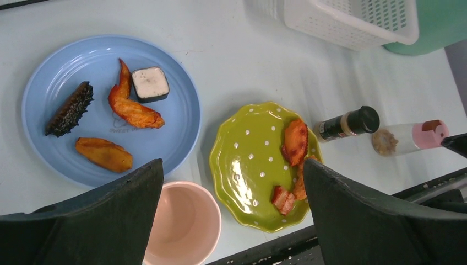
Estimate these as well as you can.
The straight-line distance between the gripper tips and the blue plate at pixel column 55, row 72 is 265 mm.
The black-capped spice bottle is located 274 mm from the end effector's fingertips.
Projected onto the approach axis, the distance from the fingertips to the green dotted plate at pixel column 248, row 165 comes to 113 mm.
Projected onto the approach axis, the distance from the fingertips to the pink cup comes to 31 mm.
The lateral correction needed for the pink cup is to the left.
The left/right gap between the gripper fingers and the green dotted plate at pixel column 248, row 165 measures 22 mm right.
